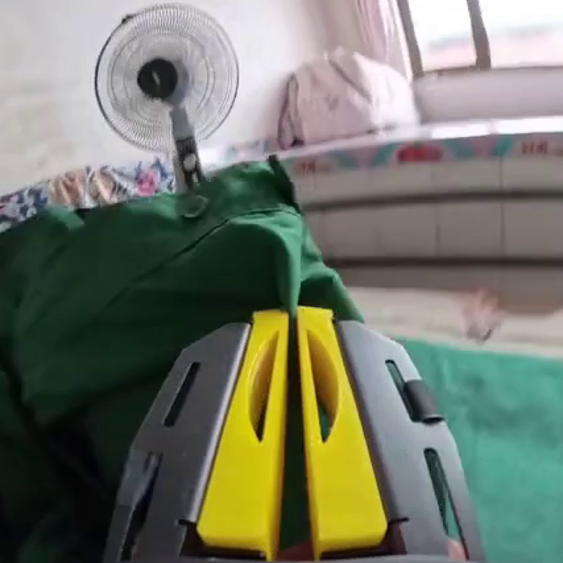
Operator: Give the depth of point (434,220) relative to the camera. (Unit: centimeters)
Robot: The camera is 154 centimeters from point (434,220).
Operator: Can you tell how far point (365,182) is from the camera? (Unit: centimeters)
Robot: 167 centimeters.
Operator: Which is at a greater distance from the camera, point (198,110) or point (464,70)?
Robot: The more distant is point (464,70).
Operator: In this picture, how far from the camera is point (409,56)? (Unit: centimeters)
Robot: Estimated at 327 centimeters.
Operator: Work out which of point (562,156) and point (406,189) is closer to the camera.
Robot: Looks like point (562,156).
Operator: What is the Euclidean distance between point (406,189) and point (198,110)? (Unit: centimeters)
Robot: Best guess: 98 centimeters.
